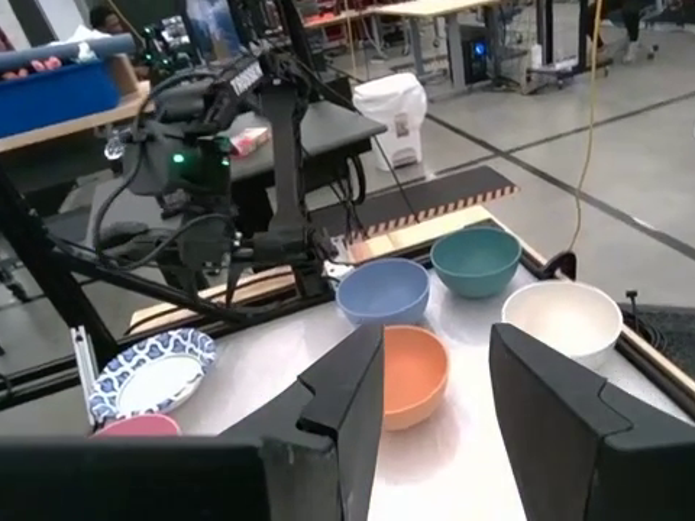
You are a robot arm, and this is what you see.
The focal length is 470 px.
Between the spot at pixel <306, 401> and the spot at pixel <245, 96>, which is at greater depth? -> The spot at pixel <245, 96>.
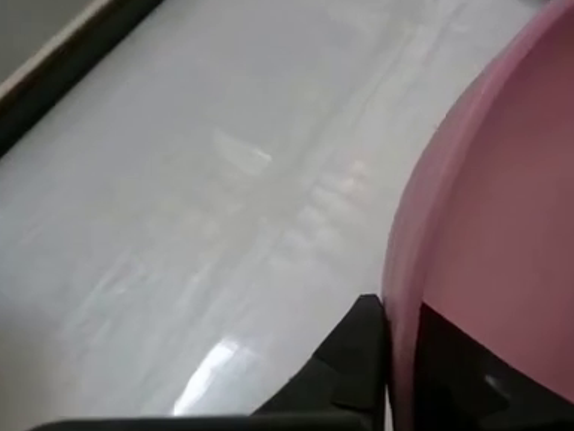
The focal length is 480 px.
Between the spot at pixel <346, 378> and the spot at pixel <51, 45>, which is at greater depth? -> The spot at pixel <51, 45>.
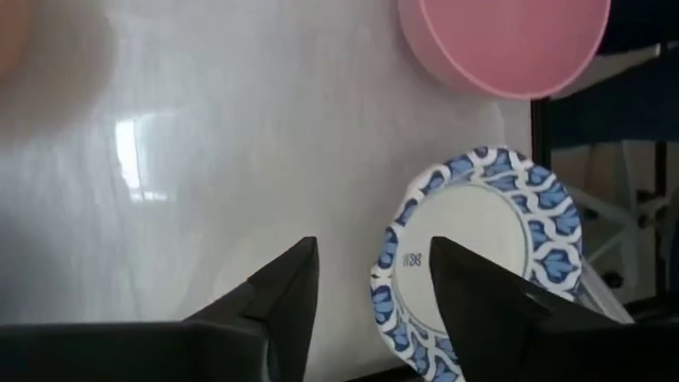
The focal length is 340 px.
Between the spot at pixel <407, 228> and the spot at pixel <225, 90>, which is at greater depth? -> The spot at pixel <407, 228>.
